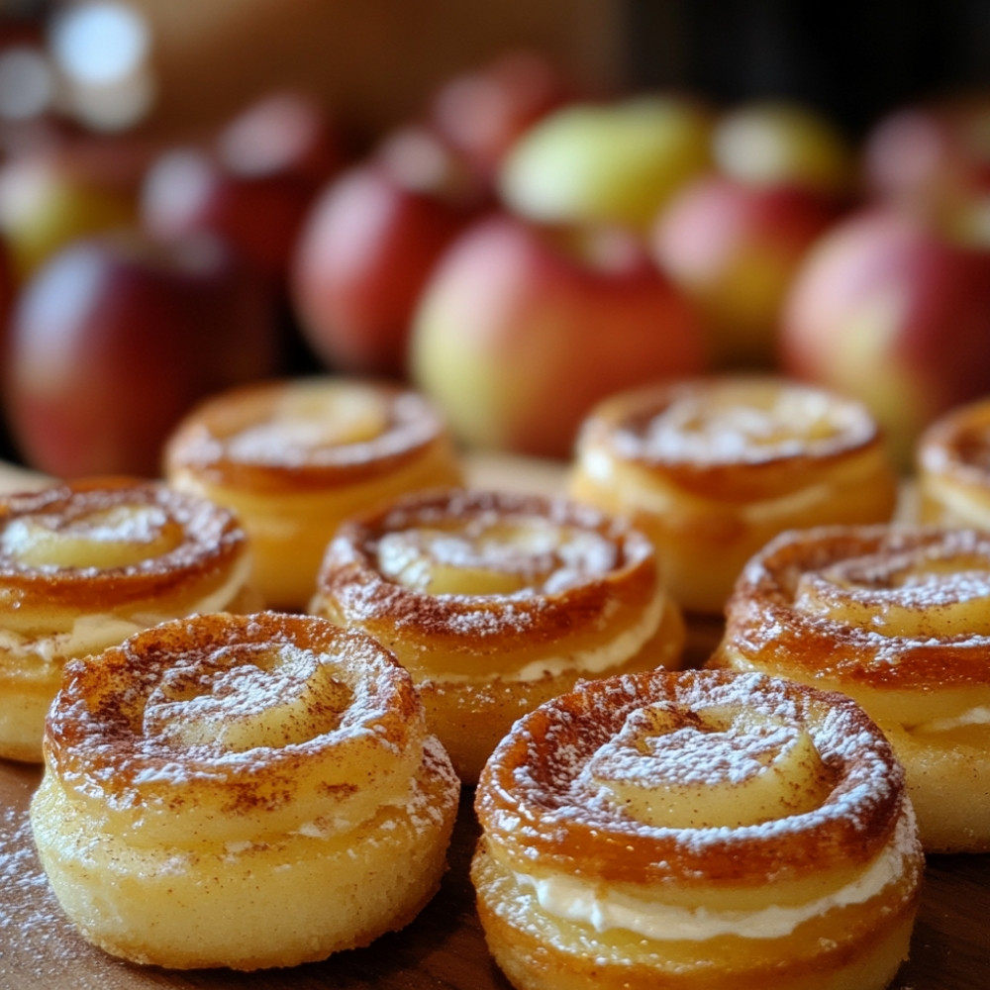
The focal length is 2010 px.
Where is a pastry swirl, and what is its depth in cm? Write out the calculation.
Pixel: (242, 794)
Edges: (31, 806), (458, 785)
Apparent size = √((458 − 31)² + (806 − 785)²) = 428 px
True size ≈ 6.7 cm
Distance = focal length × true size / apparent size = 2010 × 6.7 / 428 = 31.5 cm
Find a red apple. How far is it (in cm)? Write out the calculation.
Pixel: (544, 332)
Edges: (412, 355), (691, 306)
Apparent size = √((691 − 412)² + (355 − 306)²) = 283 px
True size ≈ 7.7 cm
Distance = focal length × true size / apparent size = 2010 × 7.7 / 283 = 54.7 cm
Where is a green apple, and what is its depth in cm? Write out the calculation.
Pixel: (606, 160)
Edges: (499, 188), (709, 133)
Apparent size = √((709 − 499)² + (188 − 133)²) = 217 px
True size ≈ 7.2 cm
Distance = focal length × true size / apparent size = 2010 × 7.2 / 217 = 66.7 cm
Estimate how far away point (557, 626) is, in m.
0.36
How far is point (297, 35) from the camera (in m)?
0.79
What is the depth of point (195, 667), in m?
0.34
